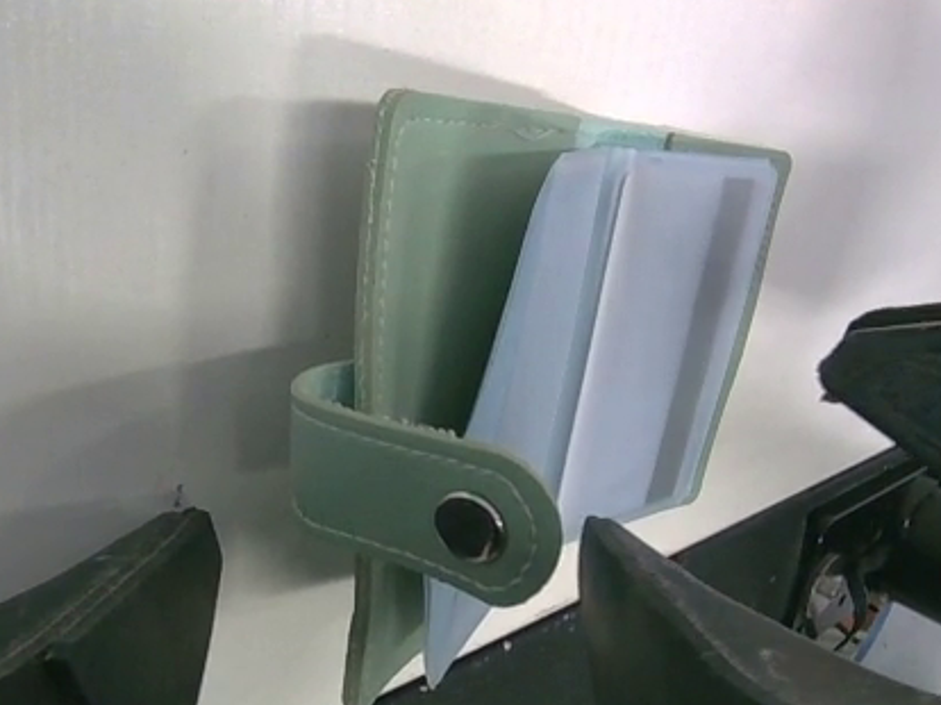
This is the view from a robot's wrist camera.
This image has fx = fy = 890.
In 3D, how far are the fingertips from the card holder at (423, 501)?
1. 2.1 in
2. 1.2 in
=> 2
